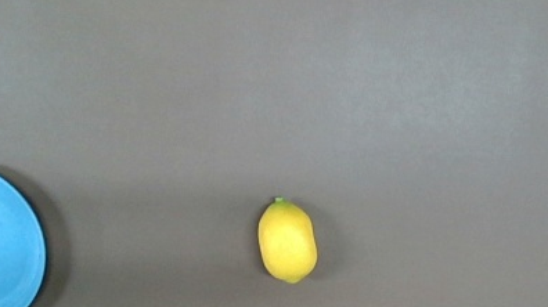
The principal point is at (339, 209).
Prompt: xyz of the yellow lemon relative to the camera, in mm, axes x right, y down, z forward.
Response: -53, 31, 547

